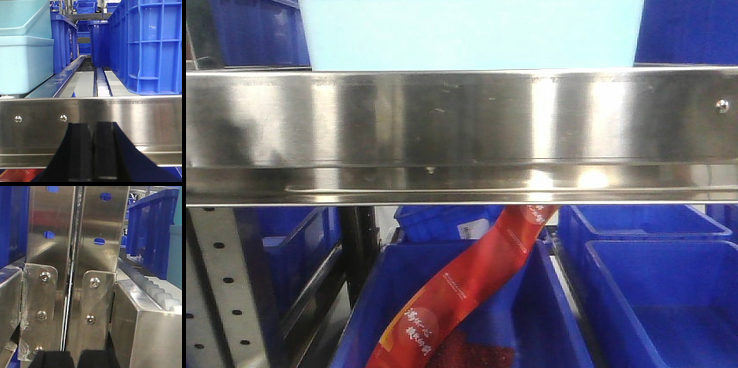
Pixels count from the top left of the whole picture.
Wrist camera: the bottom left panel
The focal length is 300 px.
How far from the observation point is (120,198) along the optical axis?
1.103ft

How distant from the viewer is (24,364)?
385 millimetres

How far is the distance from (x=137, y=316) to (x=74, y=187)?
14.5 cm

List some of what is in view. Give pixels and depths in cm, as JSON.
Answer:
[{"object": "steel uprights", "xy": [77, 242], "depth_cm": 31.0}]

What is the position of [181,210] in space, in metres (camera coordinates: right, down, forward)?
(0.152, -0.113, 0.529)

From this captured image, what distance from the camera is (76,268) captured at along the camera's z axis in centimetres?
33.2

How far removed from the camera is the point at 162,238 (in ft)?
2.034

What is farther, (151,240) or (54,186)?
(151,240)

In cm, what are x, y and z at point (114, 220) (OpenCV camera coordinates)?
(2.6, -6.3, 33.9)

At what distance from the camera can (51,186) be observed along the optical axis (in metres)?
0.313

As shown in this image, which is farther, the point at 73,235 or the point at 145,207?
the point at 145,207

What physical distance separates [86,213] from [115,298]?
0.114 metres

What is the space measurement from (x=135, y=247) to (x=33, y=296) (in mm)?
528

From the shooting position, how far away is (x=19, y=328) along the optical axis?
1.227 ft

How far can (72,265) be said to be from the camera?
0.325 metres

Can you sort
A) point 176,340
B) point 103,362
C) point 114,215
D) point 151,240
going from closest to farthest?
point 103,362 < point 176,340 < point 114,215 < point 151,240

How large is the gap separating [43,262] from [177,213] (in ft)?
1.043

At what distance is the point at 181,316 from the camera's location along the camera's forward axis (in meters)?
0.241
